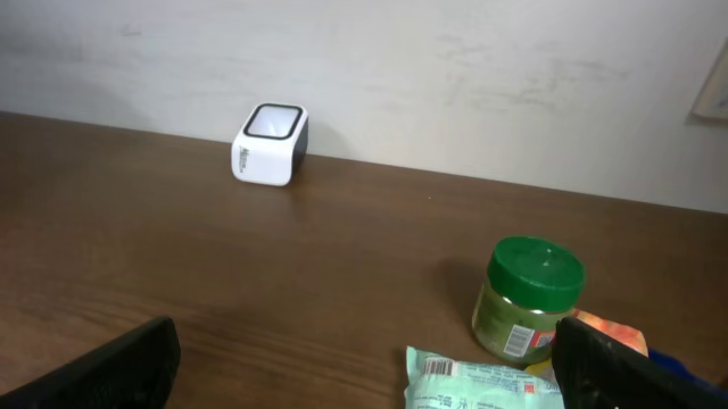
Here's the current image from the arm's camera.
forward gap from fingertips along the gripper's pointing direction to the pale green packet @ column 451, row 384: 9.1 cm
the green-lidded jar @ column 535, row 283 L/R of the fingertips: Right
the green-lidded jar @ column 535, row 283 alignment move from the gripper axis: 12.0 cm to the right, then 8.5 cm down
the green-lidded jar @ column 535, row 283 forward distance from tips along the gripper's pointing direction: 13.8 cm
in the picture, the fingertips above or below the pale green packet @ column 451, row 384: Above
